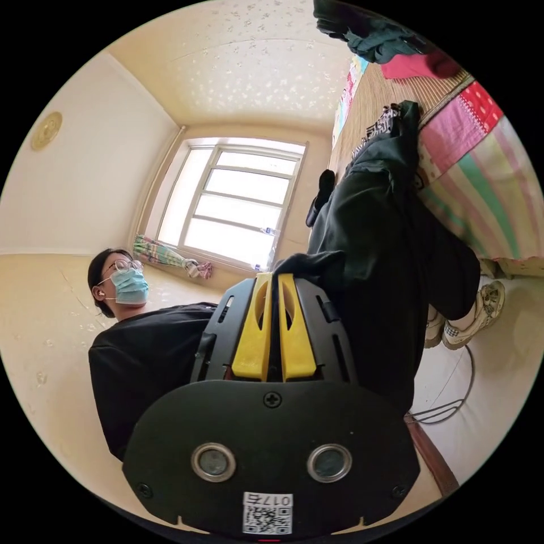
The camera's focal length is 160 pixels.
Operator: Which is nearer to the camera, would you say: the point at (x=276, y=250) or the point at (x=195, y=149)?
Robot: Between the point at (x=276, y=250) and the point at (x=195, y=149), the lens is nearest to the point at (x=276, y=250).
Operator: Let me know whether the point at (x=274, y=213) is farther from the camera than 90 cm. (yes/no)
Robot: yes
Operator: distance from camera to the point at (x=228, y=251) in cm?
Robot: The z-distance from the camera to the point at (x=228, y=251) is 222 cm.
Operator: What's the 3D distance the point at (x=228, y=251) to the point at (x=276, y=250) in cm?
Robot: The straight-line distance between the point at (x=228, y=251) and the point at (x=276, y=250) is 74 cm.
